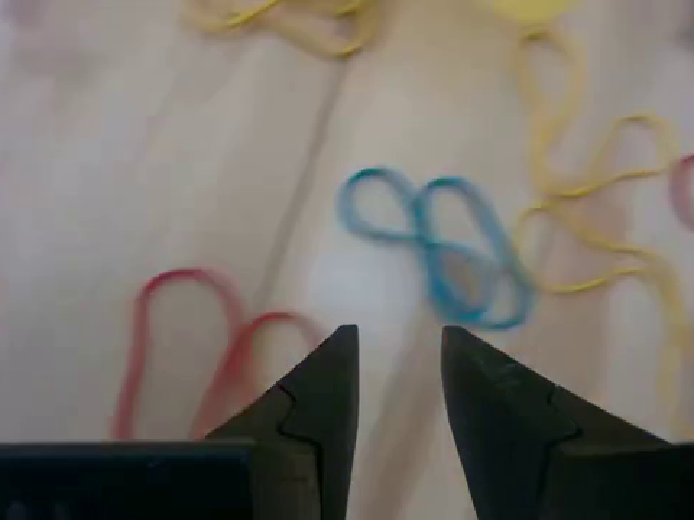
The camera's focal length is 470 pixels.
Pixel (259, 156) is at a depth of 17.7 cm.
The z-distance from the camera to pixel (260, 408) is 6.7 cm.
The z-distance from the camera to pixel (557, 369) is 19.0 cm.
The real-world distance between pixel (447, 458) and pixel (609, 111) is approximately 17.1 cm.
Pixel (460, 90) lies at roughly 19.8 cm from the camera.
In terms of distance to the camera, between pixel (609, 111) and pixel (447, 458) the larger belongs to pixel (609, 111).
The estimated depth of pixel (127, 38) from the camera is 17.3 cm.
